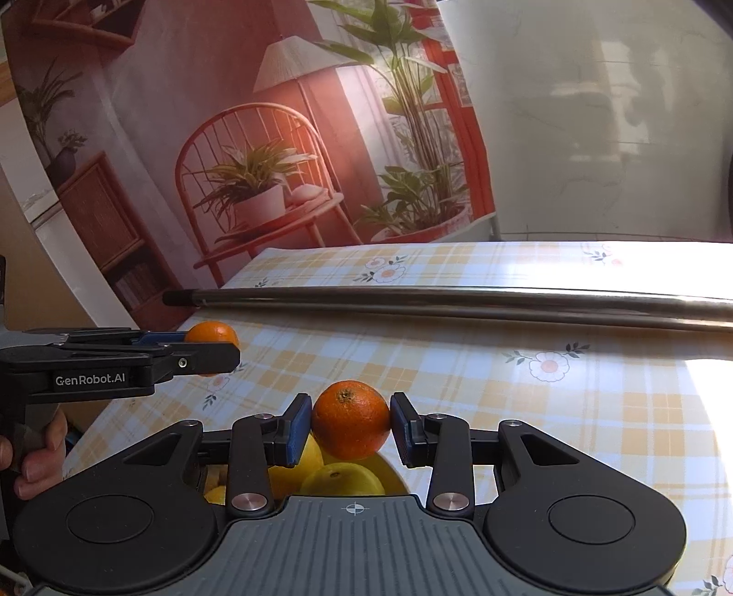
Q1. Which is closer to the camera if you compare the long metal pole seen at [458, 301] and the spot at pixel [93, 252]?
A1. long metal pole seen at [458, 301]

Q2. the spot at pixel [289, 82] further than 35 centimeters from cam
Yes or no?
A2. yes

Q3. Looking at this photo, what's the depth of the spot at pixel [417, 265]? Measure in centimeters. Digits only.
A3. 40.3

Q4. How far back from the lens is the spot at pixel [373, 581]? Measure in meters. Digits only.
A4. 0.036

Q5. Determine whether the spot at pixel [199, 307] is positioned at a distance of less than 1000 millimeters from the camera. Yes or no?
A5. yes

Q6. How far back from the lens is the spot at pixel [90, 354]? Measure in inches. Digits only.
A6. 4.6

